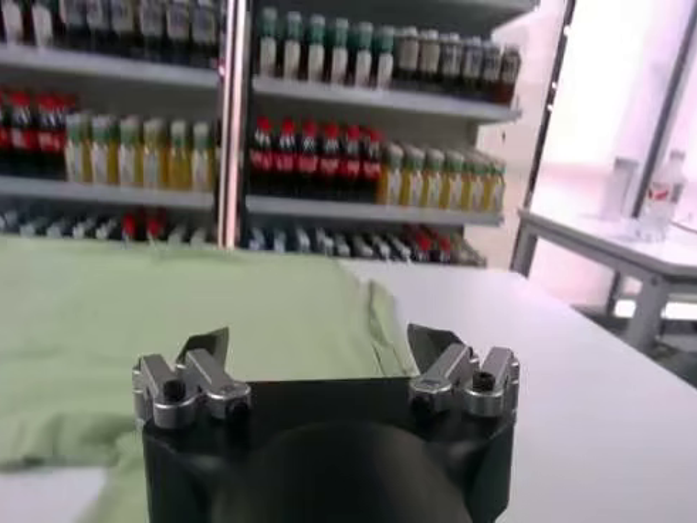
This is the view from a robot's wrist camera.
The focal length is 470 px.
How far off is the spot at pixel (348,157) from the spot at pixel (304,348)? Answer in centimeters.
115 cm.
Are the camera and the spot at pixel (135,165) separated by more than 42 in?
Yes.
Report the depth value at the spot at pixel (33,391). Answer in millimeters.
327 mm.
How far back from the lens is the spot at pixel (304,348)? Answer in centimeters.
44 cm.
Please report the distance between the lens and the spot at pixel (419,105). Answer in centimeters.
151 cm.
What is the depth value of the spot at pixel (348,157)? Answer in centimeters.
152 cm.
